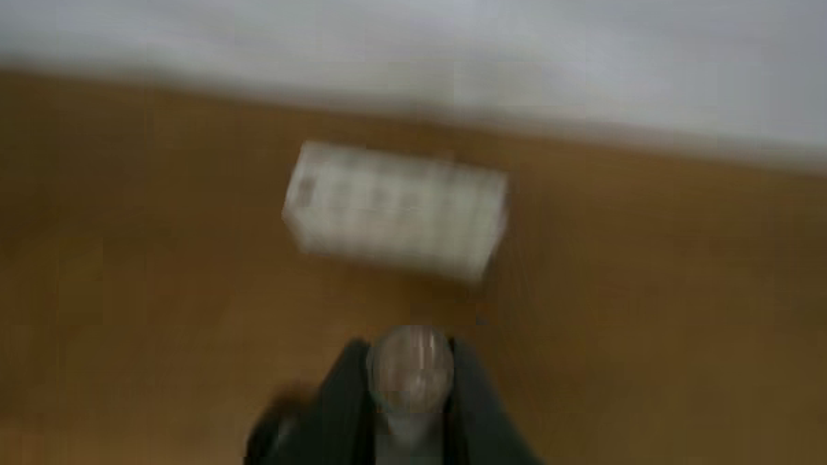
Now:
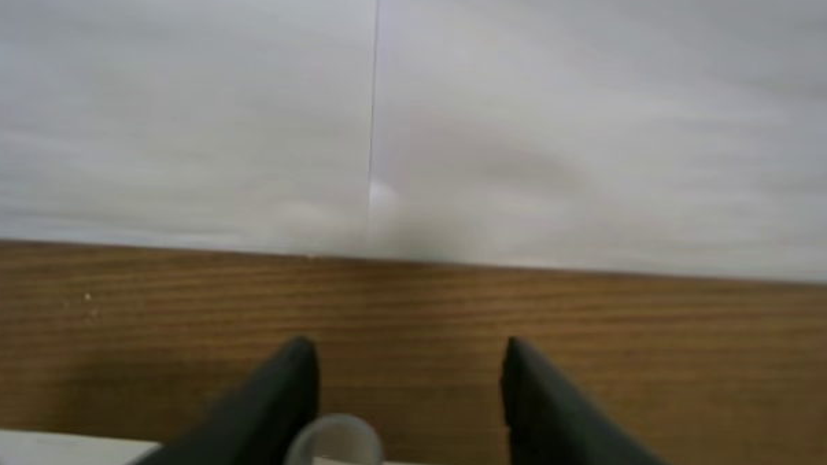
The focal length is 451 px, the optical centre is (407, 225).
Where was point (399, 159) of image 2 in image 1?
[471, 64]
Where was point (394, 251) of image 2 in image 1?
[464, 110]
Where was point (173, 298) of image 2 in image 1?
[353, 127]
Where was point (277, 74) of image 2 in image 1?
[416, 24]
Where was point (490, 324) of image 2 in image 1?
[510, 152]
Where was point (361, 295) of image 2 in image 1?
[445, 132]
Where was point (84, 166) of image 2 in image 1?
[314, 59]
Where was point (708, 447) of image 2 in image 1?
[602, 216]
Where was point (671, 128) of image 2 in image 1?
[615, 56]
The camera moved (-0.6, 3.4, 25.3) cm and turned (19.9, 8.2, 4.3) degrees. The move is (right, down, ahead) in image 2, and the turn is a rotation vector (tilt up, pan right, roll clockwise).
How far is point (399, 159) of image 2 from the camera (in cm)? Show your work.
In image 1: (471, 64)
Lens distortion: small
Corrected for the turn = (471, 64) rotated by (-19.9, -8.2, -4.3) degrees = (398, 226)
Parallax in y = 226 - 159 = 67 px
Pixels from centre = 226 - 225 = 1 px
Depth = (focal length · move down - pixels from centre · move ahead) / parallax = (451 · 3.4 - 1 · 25.3) / 67 = (1533.4 - 25.3) / 67 = 1508.1 / 67 = 22.5 cm
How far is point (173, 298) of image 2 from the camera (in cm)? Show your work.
In image 1: (353, 127)
Lens distortion: small
Corrected for the turn = (353, 127) rotated by (-19.9, -8.2, -4.3) degrees = (285, 292)
Parallax in x = 285 - 173 = 112 px
Pixels from centre = 285 - 407 = -122 px
Depth = (focal length · move right - pixels from centre · move ahead) / parallax = (451 · (-0.6) - (-122) · 25.3) / 112 = (-270.6 - (-3086.6)) / 112 = 2816 / 112 = 25.1 cm
